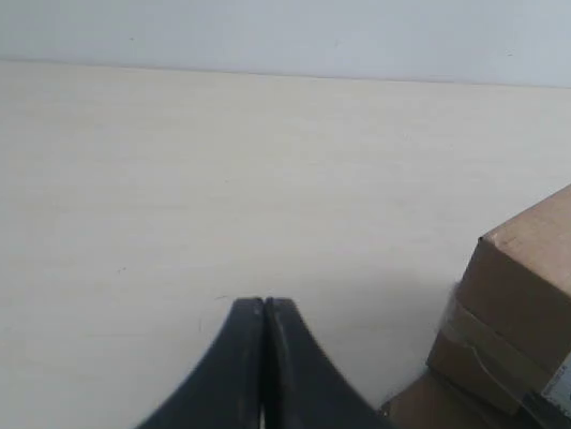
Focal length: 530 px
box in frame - 1
